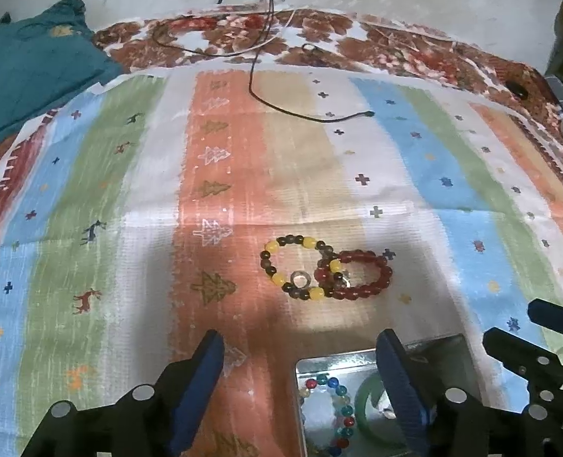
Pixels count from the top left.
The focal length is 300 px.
The camera sees the surface at column 157, row 215 at a depth of 31.7 centimeters.
As the crow flies, the surface at column 201, row 45 to the surface at column 157, row 215 is 53.6 centimeters.
Measured from the camera, the surface at column 189, row 317 is 25.0 centimeters away.
Looking at the surface at column 60, row 381 and the surface at column 201, row 45, what sits nearer the lens is the surface at column 60, row 381.
